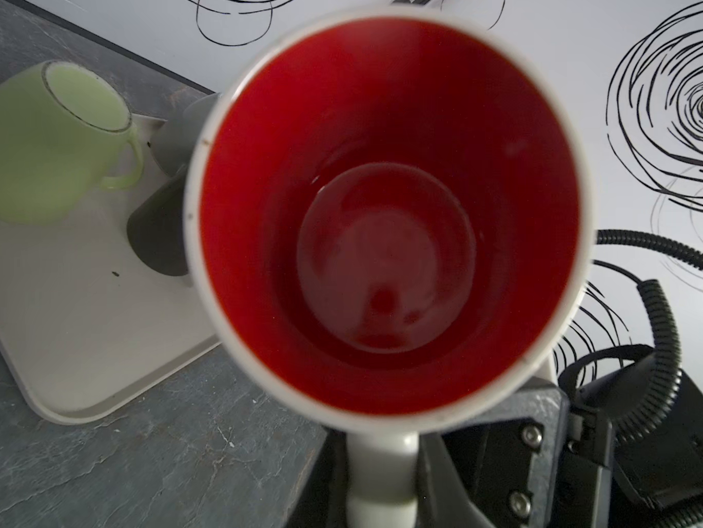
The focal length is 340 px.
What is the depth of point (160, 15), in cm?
48.5
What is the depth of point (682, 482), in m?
0.165
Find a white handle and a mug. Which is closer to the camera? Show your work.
White handle: at (381, 494), depth ≈ 6.4 cm
Mug: at (35, 148), depth ≈ 23.3 cm
Comparison: 6.4 < 23.3
Closer to the camera: white handle
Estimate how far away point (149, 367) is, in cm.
29.9
